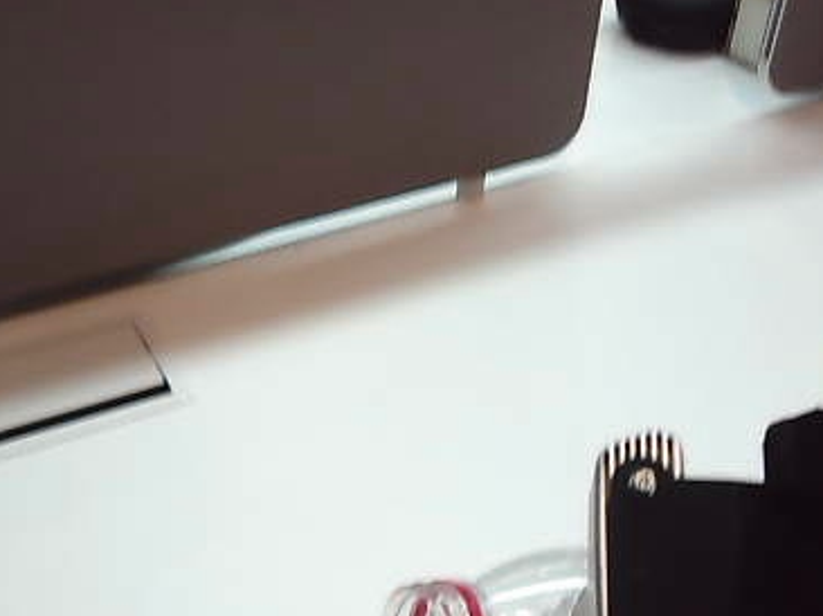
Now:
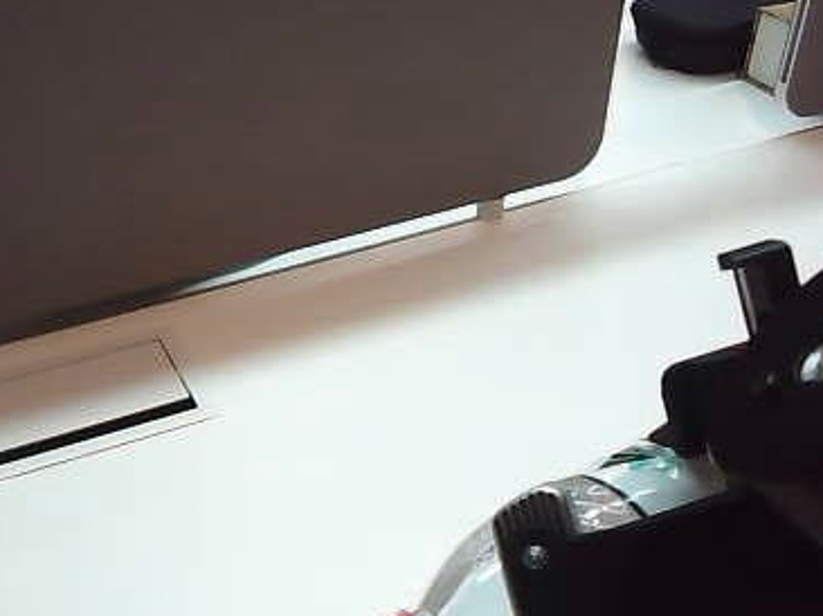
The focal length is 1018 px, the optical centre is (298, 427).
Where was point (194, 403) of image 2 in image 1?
[170, 389]
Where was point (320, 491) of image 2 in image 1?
[298, 477]
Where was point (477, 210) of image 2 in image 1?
[457, 189]
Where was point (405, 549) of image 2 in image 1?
[386, 536]
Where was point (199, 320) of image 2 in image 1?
[174, 303]
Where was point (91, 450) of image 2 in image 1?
[63, 438]
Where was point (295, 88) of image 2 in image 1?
[271, 65]
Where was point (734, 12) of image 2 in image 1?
out of view
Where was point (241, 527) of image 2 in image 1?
[218, 515]
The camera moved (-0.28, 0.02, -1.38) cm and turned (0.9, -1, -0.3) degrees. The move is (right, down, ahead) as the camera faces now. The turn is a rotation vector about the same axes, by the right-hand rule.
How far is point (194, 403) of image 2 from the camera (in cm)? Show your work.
In image 1: (170, 389)
Lens distortion: small
Without the rotation = (170, 389) rotated by (-0.9, 1, 0.3) degrees = (188, 404)
Parallax in x = 188 − 194 = -6 px, too small to triangulate
Depth by eye ≈ 71.5 cm
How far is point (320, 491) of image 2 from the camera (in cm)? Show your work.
In image 1: (298, 477)
Lens distortion: small
Without the rotation = (298, 477) rotated by (-0.9, 1, 0.3) degrees = (315, 493)
Parallax in x = 315 − 320 = -5 px, too small to triangulate
Depth by eye ≈ 63.8 cm
